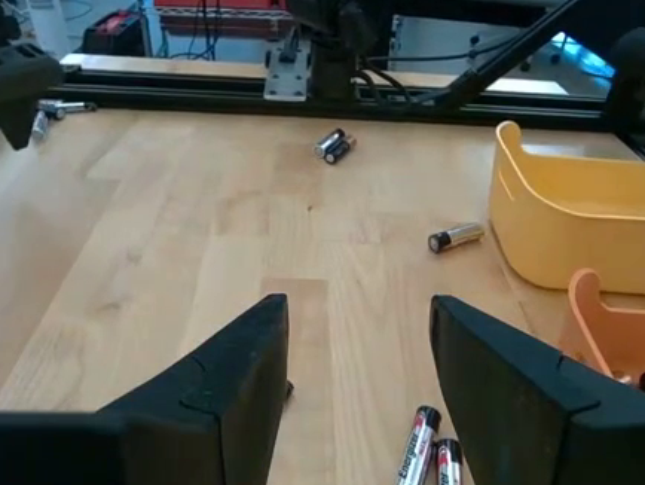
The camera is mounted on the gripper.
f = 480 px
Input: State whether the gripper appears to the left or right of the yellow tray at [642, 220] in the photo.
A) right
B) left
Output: B) left
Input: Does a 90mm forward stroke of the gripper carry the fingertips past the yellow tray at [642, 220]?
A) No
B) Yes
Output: A) No
